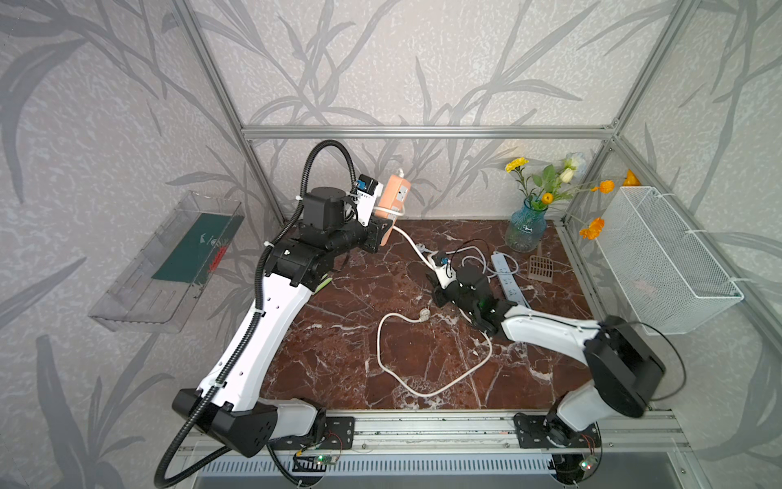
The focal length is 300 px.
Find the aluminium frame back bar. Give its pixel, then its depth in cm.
(369, 132), 136.8 cm
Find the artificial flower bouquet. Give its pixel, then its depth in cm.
(542, 191), 102.3 cm
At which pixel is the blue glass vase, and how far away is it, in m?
(525, 230), 1.048 m
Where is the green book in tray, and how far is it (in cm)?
(194, 258), 68.1 cm
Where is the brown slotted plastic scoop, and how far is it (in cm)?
(540, 267), 105.1 cm
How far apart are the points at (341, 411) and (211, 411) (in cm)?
50.0
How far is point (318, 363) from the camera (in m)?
0.868
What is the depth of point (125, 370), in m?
0.600
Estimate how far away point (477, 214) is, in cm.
126.0
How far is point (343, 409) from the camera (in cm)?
79.3
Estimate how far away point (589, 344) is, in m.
0.465
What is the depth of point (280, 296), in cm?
43.5
